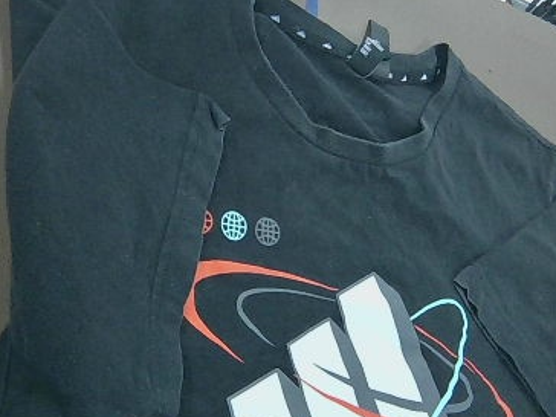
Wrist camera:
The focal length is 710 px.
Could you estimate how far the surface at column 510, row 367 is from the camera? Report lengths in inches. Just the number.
20.0
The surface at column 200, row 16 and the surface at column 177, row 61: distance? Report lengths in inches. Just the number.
1.5
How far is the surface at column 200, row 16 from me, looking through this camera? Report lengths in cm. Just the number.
44.6
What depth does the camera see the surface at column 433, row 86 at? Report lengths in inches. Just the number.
21.9
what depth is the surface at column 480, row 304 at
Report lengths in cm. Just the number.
50.9
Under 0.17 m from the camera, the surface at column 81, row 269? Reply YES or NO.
NO
